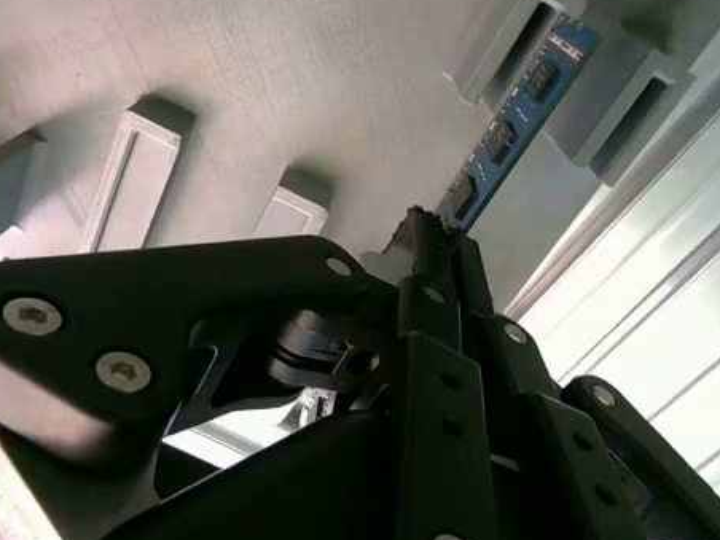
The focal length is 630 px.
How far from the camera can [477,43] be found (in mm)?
175

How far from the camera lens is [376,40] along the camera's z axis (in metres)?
0.18

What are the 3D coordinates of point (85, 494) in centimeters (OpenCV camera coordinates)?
(-3.1, 2.6, 7.2)

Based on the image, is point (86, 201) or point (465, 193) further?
point (86, 201)

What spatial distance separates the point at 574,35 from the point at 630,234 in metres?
0.10

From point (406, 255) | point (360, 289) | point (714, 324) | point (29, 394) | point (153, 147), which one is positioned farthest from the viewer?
point (714, 324)

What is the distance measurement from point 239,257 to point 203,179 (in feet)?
0.34

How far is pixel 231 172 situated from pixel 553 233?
0.11 metres

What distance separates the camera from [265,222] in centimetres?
20.0

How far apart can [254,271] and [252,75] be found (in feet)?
0.33

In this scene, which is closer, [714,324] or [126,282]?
[126,282]

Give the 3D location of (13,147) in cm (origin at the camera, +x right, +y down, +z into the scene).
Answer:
(-10.2, -3.6, 19.2)

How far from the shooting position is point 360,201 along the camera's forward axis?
0.20m

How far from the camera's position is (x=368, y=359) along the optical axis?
112 millimetres

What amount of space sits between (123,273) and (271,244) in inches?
1.20

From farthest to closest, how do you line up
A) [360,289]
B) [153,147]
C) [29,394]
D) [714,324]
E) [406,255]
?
1. [714,324]
2. [153,147]
3. [406,255]
4. [360,289]
5. [29,394]

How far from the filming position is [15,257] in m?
0.22

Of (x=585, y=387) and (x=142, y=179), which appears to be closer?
(x=585, y=387)

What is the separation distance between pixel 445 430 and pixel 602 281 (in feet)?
0.52

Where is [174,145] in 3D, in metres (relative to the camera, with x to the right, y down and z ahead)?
(-0.054, -0.036, 0.189)

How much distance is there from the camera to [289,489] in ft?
0.24

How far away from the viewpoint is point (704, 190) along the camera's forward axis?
0.20m

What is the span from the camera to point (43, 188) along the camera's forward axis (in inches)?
8.20
